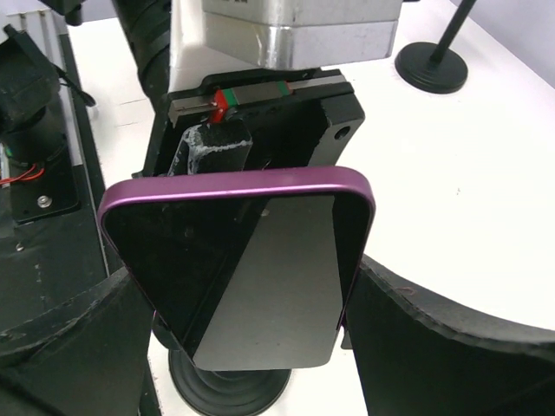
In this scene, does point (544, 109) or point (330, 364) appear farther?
point (544, 109)

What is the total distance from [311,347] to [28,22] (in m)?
0.677

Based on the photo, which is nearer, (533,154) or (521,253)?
(521,253)

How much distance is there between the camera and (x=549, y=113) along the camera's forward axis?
2.000 ft

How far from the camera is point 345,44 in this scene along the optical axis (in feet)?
0.318

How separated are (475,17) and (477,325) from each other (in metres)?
0.843

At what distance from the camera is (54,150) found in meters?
0.432

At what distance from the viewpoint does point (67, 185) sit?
1.359 ft

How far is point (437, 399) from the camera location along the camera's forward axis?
86 millimetres

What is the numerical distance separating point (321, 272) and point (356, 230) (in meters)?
0.020

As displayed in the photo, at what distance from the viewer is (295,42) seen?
0.301 ft

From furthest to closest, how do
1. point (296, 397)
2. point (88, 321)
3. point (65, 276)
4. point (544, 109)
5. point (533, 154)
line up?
point (544, 109) → point (533, 154) → point (65, 276) → point (296, 397) → point (88, 321)

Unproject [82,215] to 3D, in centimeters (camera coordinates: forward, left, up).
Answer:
(40.1, 21.7, -0.8)

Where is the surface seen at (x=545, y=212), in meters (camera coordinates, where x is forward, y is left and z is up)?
(0.492, -0.335, -0.006)

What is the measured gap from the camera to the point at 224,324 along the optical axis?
130mm

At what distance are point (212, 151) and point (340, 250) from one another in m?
0.058

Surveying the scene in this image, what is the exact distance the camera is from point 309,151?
163mm

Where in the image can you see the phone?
(246, 260)
